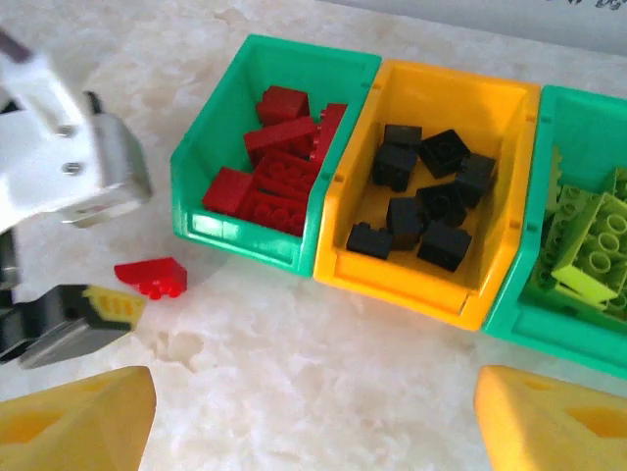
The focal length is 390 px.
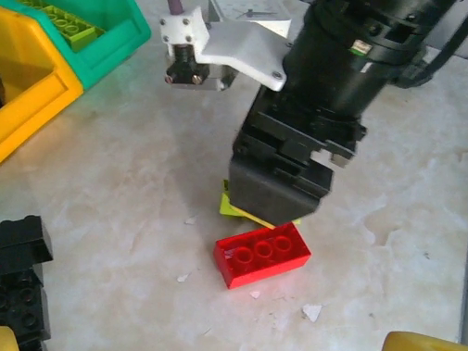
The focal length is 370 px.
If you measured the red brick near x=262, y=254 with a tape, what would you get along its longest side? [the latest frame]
About 6.8 cm.
